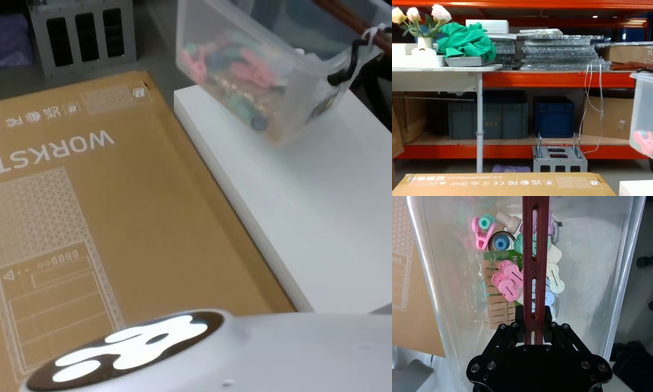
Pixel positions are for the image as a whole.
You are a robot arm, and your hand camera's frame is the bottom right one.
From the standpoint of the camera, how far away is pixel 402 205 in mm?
404

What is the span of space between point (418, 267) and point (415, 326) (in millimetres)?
185

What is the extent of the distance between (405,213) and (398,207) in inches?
0.74

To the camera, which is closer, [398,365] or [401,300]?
[401,300]

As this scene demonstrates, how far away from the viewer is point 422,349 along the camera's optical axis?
520mm

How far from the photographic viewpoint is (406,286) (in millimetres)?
462

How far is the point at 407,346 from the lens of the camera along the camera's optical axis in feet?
1.694

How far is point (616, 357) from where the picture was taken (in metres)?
1.083

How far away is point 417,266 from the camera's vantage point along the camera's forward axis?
0.447 m

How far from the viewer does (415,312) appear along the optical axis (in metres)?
0.485

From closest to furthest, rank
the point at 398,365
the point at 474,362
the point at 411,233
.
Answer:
the point at 474,362, the point at 411,233, the point at 398,365

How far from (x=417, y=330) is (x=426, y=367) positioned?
165 millimetres

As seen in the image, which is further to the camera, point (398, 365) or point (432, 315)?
point (398, 365)

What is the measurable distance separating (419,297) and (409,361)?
382mm

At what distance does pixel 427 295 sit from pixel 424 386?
311 millimetres

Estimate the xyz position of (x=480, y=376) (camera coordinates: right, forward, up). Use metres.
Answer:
(-0.027, 0.102, -0.052)

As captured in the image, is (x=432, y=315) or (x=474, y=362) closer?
(x=474, y=362)

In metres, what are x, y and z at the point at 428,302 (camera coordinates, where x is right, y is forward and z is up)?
(-0.280, 0.477, -0.026)

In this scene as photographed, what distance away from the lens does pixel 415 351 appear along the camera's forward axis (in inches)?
26.40

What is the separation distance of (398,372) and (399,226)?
45.6 cm

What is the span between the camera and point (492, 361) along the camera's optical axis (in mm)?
112

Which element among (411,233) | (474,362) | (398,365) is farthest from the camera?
(398,365)

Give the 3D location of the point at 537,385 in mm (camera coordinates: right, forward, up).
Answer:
(9, 96, -55)
